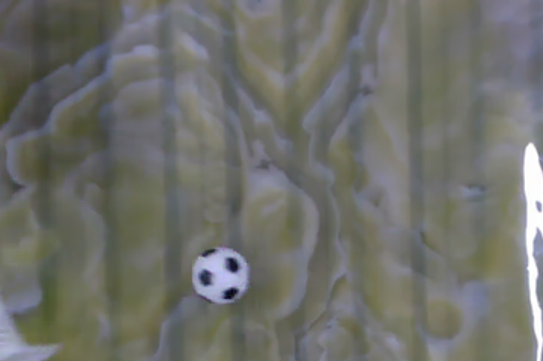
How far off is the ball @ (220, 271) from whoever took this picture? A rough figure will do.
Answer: about 0.42 m
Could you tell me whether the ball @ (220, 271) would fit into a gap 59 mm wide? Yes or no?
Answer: yes
